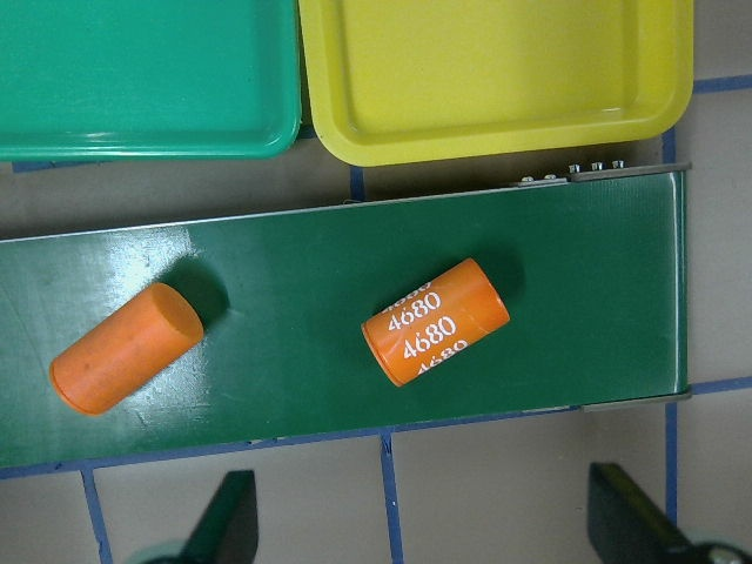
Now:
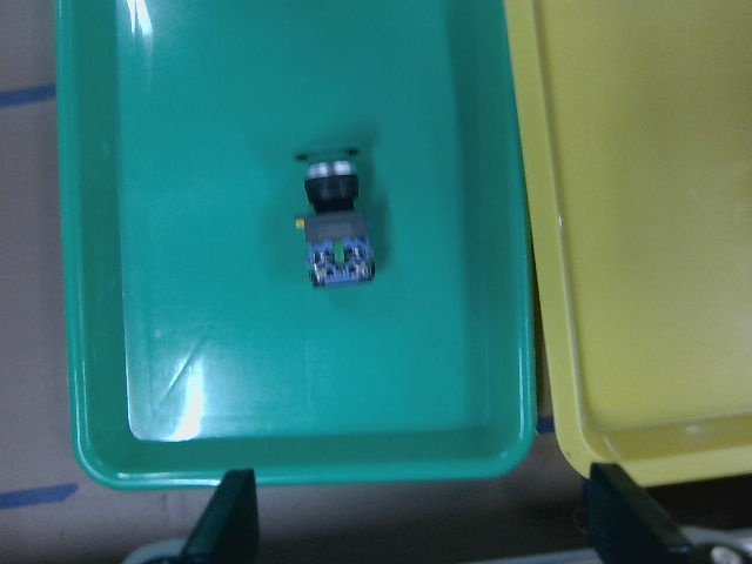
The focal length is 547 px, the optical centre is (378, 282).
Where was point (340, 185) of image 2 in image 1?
out of view
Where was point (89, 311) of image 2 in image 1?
out of view
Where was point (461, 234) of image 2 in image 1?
out of view
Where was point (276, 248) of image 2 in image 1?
out of view
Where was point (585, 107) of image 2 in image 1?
out of view
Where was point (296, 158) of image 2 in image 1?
out of view
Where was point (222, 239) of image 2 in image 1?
out of view
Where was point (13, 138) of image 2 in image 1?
out of view
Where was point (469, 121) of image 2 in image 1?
out of view
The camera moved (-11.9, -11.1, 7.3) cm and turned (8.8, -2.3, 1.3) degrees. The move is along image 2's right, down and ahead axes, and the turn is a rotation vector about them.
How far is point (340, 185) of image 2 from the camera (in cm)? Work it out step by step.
Same point in image 1: out of view, so can't triangulate
Depth ≈ 30.3 cm
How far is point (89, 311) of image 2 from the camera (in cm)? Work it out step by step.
Same point in image 1: out of view, so can't triangulate
Depth ≈ 31.3 cm
